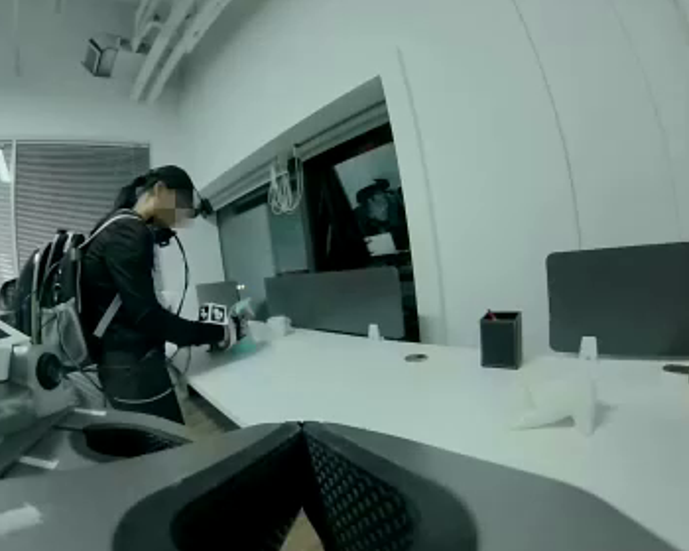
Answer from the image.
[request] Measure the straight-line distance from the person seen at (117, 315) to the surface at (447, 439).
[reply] Approximately 0.82 m.
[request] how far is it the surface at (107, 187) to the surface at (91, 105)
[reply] Approximately 0.76 m.
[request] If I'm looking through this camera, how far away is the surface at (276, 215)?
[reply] Approximately 1.90 m.
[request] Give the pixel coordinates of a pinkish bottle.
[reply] No pinkish bottle in this image.
